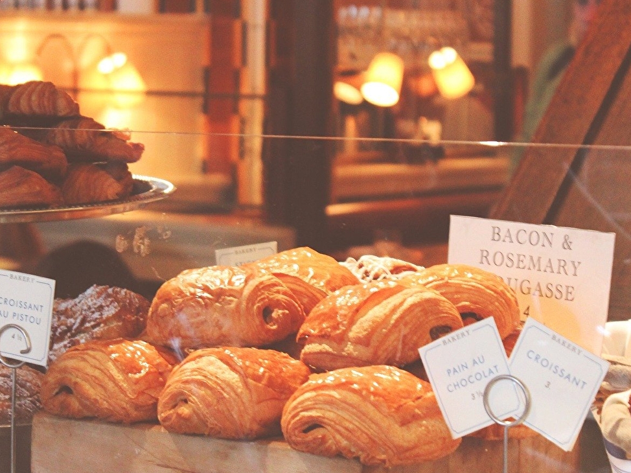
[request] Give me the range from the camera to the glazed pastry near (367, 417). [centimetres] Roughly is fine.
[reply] That's 136 centimetres.
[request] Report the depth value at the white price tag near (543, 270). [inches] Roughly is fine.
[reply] Roughly 56 inches.
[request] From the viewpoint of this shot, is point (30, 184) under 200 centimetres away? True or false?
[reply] true
